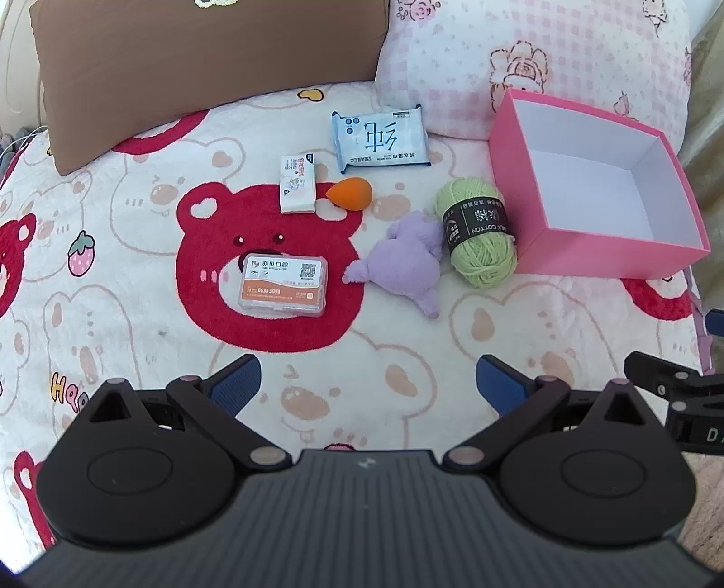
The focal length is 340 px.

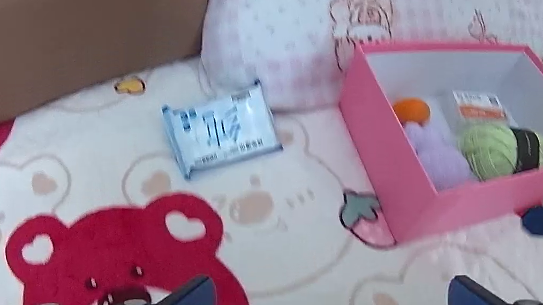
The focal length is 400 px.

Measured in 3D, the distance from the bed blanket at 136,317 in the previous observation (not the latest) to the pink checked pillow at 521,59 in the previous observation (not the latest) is 23.6 inches.
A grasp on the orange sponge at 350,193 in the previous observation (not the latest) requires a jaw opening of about 1.5 inches.
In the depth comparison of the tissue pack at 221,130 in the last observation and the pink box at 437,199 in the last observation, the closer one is the pink box.
